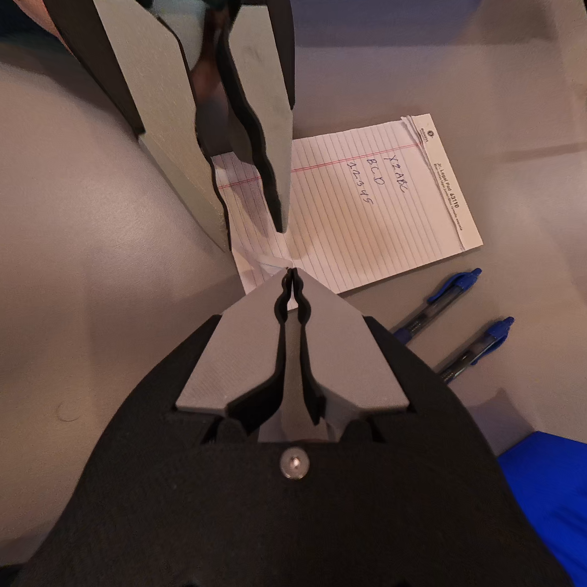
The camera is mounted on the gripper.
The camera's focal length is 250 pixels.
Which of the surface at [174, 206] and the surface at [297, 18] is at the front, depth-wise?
the surface at [174, 206]

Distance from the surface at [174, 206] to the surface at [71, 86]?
approximately 113 mm

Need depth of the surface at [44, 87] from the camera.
approximately 174 mm

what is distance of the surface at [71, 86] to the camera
approximately 177 mm

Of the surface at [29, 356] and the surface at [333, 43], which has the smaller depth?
the surface at [29, 356]

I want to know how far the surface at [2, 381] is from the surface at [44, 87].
approximately 200 mm

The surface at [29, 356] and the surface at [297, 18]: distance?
approximately 332 mm

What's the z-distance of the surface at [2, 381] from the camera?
approximately 147 mm

